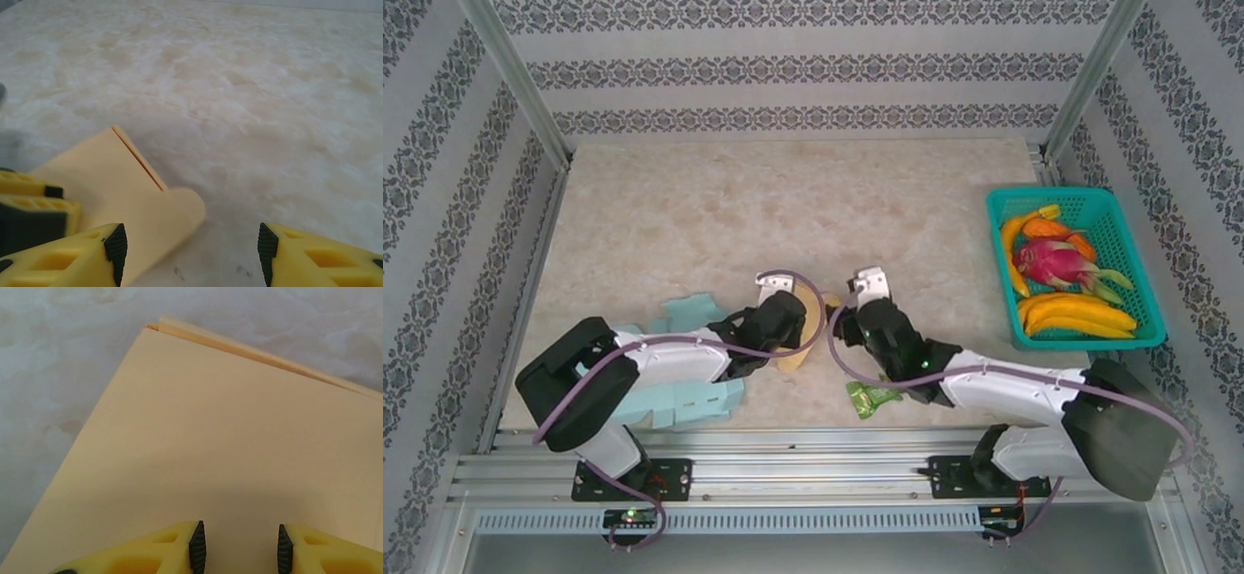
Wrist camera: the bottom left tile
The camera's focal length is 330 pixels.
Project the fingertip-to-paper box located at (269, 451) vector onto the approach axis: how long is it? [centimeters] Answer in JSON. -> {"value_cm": 2.4}
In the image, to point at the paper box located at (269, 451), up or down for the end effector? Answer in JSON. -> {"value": "up"}
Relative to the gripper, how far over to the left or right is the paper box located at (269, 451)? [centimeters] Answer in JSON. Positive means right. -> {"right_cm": 0.9}
